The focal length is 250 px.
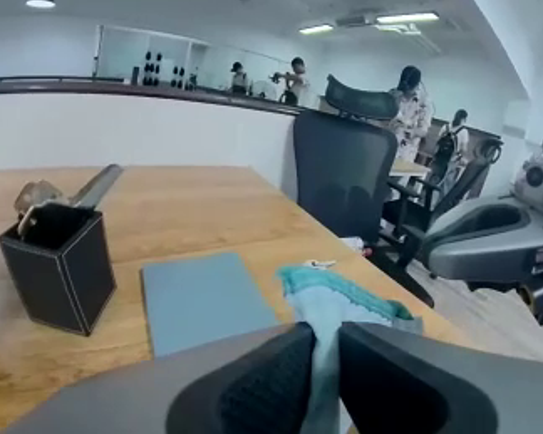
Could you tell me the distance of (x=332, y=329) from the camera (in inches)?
4.03

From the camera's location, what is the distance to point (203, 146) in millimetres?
833

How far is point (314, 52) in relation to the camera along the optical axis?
5.462 meters

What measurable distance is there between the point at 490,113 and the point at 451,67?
1.132 meters

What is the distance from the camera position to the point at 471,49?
9.646ft

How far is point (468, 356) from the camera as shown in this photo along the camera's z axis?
59 mm

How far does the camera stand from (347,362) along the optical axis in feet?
0.312

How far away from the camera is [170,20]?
4.652 metres

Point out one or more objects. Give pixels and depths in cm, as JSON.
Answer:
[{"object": "fabric", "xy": [329, 294], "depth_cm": 11.3}]

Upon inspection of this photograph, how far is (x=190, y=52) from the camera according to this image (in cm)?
520.0

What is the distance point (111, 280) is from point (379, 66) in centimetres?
580.1

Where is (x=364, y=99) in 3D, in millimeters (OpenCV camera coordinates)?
(372, -490, 929)

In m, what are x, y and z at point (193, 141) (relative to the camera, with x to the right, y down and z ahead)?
(-0.258, -0.240, 0.810)

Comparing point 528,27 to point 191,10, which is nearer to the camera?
point 528,27

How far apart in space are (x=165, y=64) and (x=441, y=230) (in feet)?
22.698

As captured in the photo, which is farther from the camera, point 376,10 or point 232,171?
point 376,10

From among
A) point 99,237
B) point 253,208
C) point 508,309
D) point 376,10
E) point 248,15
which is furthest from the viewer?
point 248,15

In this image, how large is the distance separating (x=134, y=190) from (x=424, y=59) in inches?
208.43
